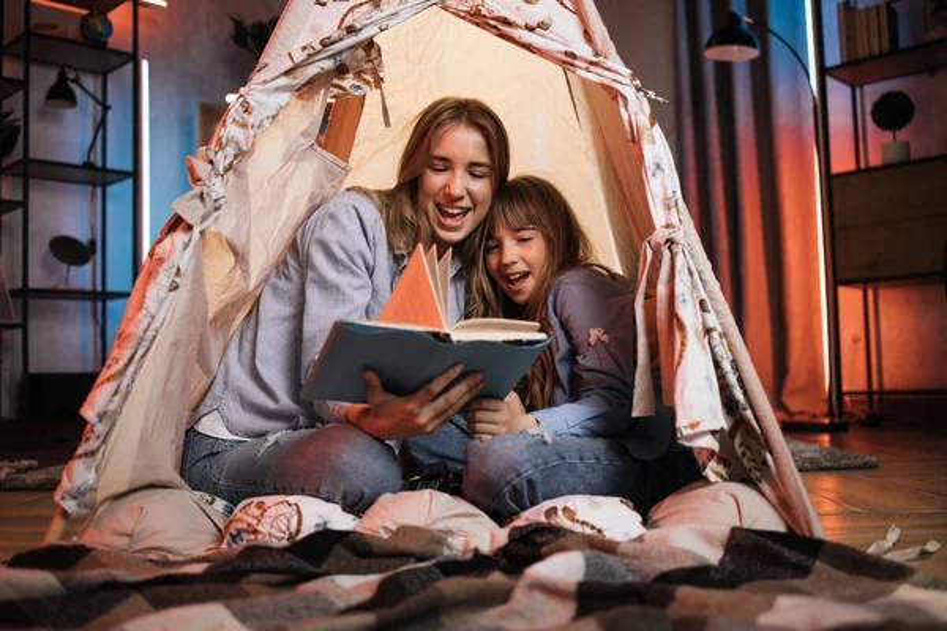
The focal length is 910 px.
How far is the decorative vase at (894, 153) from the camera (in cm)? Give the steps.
Edge pixels: (881, 152), (910, 152)
Physical size ≈ 10.6 cm
Size in the image = 910 − 881 = 29 px
Depth = focal length × physical size / size in the image = 910 × 10.6 / 29 = 332.6 cm
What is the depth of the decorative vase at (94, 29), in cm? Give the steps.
Edge pixels: (79, 28), (113, 28)
Physical size ≈ 15.1 cm
Size in the image = 113 − 79 = 34 px
Depth = focal length × physical size / size in the image = 910 × 15.1 / 34 = 404.1 cm
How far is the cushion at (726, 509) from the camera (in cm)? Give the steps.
Edge pixels: (646, 525), (788, 525)
Physical size ≈ 18.4 cm
Size in the image = 788 − 646 = 142 px
Depth = focal length × physical size / size in the image = 910 × 18.4 / 142 = 117.9 cm
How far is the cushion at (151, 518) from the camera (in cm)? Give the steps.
Edge pixels: (91, 516), (223, 530)
Physical size ≈ 17.4 cm
Size in the image = √((223 − 91)² + (530 − 516)²) = 133 px
Depth = focal length × physical size / size in the image = 910 × 17.4 / 133 = 119.1 cm
